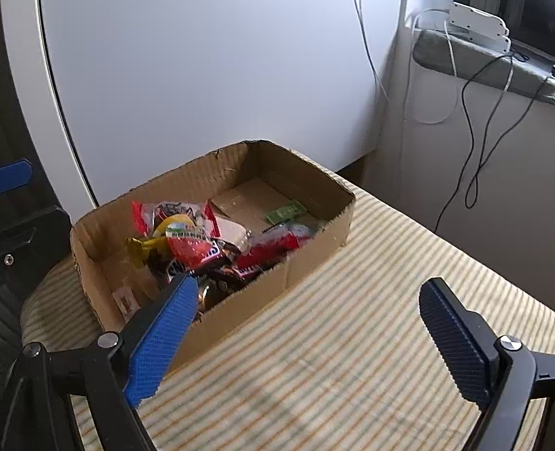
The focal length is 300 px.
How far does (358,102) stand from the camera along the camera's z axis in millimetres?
559

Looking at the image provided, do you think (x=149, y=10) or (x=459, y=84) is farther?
(x=459, y=84)

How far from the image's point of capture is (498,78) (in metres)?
0.387

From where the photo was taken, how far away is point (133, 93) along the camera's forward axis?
0.914 ft

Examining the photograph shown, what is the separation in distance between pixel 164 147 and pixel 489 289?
0.417 metres

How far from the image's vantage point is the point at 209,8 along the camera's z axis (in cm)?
27.0

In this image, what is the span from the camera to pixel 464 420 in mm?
179

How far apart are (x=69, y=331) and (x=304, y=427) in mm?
239

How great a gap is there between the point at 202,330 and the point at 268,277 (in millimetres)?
67

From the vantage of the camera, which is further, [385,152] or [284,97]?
[385,152]

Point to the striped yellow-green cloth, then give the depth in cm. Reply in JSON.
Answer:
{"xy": [352, 376], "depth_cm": 22.4}

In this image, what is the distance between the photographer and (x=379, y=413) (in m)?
0.198

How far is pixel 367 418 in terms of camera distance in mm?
197

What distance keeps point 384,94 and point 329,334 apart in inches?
21.87

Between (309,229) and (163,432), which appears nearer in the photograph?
(163,432)

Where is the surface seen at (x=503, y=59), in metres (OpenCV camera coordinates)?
(0.403, -0.293, 0.365)

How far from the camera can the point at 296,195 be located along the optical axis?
0.366 meters

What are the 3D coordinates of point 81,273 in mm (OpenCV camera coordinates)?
(-170, 45, 219)
